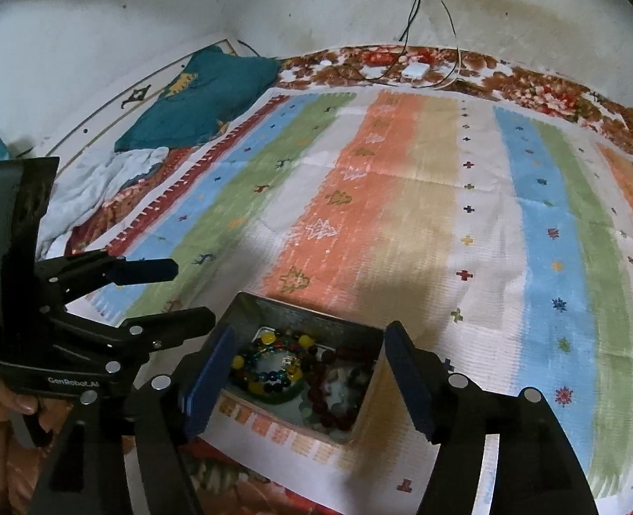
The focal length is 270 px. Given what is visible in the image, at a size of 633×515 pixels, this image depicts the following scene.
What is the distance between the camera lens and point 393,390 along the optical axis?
21.8 centimetres

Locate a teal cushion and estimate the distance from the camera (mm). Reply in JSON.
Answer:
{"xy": [200, 100], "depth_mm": 689}

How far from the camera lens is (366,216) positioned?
14.40 inches

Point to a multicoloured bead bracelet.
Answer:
(267, 371)

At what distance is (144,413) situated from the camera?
6.0 cm

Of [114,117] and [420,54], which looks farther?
[420,54]

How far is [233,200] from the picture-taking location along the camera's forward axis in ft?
1.485

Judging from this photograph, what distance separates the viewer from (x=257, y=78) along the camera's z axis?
80.4cm

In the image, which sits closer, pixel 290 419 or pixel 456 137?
pixel 290 419

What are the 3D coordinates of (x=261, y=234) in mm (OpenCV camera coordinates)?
(-78, -32, 381)

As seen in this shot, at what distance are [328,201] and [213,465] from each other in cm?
37.2

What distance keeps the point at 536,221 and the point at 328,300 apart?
32.1 centimetres

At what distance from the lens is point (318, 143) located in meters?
0.522

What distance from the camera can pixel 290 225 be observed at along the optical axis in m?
0.383

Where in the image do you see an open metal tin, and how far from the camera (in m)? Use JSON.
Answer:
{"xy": [315, 315], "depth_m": 0.223}

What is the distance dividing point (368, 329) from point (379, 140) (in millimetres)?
416

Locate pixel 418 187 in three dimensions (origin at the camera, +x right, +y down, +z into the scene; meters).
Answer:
(0.155, -0.107, 0.386)

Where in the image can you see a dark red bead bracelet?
(331, 397)

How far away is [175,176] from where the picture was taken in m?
0.577

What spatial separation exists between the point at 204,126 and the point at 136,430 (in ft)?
2.540

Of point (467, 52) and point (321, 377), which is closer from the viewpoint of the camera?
point (321, 377)
